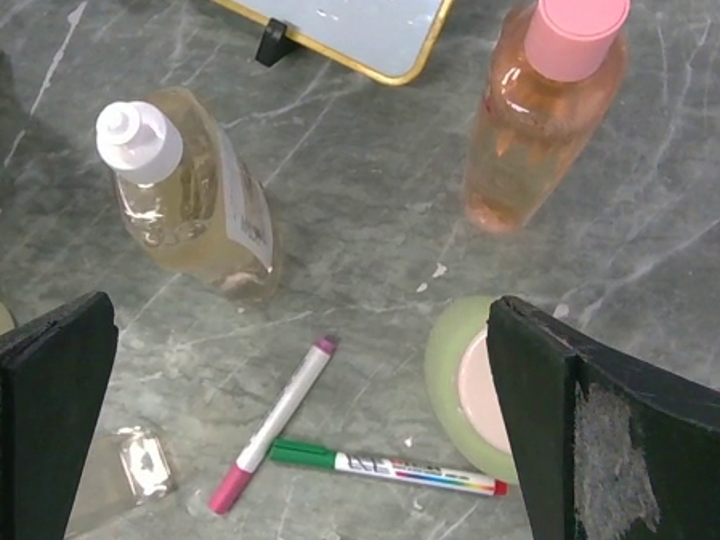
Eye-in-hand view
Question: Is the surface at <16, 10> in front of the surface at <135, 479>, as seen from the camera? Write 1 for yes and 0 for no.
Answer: 0

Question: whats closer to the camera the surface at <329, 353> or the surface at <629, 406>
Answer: the surface at <629, 406>

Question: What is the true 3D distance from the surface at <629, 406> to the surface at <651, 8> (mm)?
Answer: 425 mm

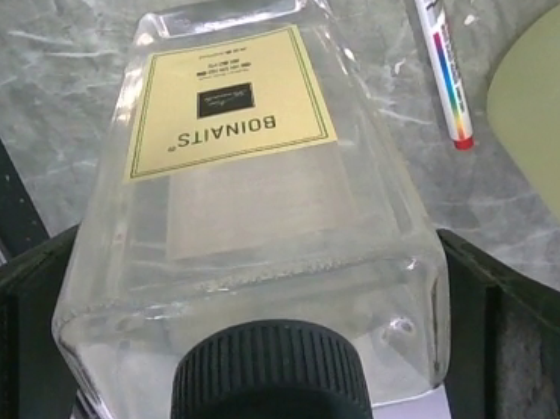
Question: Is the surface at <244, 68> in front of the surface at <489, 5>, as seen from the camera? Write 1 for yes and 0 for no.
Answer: 1

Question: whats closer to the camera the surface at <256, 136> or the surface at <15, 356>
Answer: the surface at <15, 356>

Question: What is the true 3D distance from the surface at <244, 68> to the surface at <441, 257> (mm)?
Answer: 91 mm

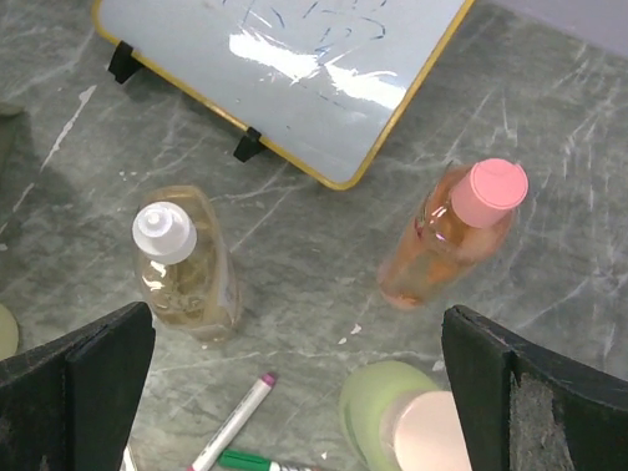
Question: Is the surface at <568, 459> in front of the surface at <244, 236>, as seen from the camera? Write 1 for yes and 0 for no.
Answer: 1

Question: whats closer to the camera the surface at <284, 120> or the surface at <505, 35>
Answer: the surface at <284, 120>

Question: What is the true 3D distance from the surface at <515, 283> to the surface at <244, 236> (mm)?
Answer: 251 mm

